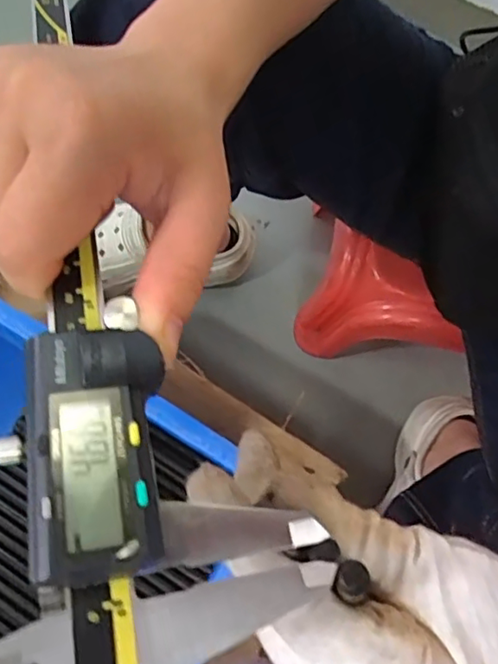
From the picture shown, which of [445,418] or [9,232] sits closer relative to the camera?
[9,232]

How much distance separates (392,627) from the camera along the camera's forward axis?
16.5 cm

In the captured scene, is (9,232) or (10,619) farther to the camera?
(10,619)

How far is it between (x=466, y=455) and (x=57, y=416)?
0.484 m

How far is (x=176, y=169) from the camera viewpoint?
165 mm

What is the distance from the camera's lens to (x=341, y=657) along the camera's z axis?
0.522ft

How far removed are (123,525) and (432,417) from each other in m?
0.568

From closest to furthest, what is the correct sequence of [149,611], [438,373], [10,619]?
[149,611], [10,619], [438,373]

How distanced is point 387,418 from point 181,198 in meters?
0.583

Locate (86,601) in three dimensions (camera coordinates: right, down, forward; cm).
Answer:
(-3.5, 5.6, 12.9)

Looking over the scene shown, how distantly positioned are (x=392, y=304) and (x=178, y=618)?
0.497m

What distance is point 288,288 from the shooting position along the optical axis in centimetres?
74.5

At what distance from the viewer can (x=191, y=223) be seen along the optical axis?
0.167m

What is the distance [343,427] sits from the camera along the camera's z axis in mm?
701

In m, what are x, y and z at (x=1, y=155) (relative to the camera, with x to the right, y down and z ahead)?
(-0.070, -0.050, 0.152)

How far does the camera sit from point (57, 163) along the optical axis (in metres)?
0.142

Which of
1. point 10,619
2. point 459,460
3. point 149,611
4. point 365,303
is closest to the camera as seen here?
point 149,611

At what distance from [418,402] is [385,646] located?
1.877ft

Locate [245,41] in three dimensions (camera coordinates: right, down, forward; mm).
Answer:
(-1, -111, 207)

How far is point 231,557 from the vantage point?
14.3 cm

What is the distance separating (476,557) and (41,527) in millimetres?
126

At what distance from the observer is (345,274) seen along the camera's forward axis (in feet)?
2.011

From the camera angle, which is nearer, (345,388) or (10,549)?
(10,549)
